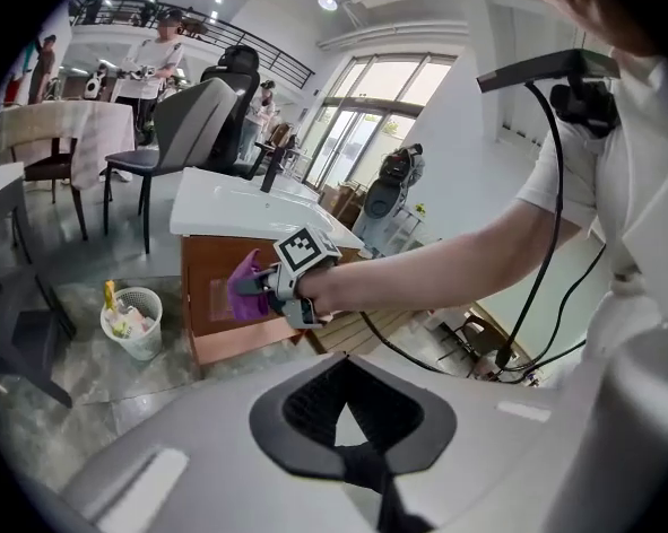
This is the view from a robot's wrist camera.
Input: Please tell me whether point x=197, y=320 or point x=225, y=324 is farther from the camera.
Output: point x=225, y=324
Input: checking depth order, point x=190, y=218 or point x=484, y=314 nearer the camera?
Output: point x=190, y=218
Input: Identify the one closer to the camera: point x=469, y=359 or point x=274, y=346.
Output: point x=274, y=346
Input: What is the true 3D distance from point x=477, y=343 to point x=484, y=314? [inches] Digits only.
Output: 16.7
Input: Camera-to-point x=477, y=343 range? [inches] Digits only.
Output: 65.5
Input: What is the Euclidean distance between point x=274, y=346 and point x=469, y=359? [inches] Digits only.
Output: 124.3
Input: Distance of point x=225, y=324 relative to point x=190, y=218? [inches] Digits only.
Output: 17.2
